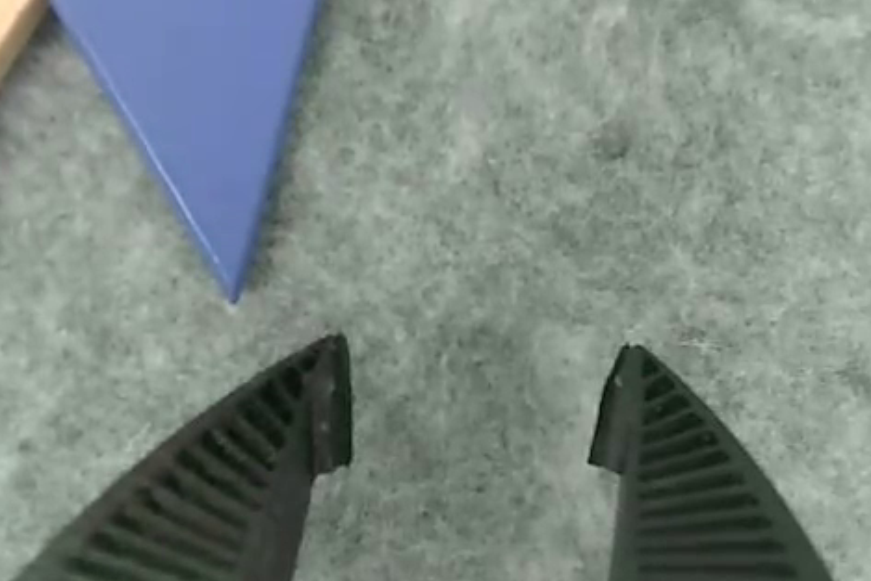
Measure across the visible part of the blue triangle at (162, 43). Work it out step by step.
True size ≈ 3.2 cm
Endpoints: (60, 16), (297, 79)
Size in pixels = √((297 − 60)² + (79 − 16)²) = 245 px
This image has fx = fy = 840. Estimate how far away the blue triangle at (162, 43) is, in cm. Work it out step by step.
Distance from the camera = focal length × true size ÷ size in pixels = 840 × 3.2 ÷ 245 = 11.0 cm
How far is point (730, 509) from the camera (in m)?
0.093
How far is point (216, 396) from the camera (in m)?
0.126
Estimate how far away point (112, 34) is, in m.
0.112
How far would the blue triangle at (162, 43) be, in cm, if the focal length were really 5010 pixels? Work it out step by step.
Distance from the camera = focal length × true size ÷ size in pixels = 5010 × 3.2 ÷ 245 = 65.4 cm
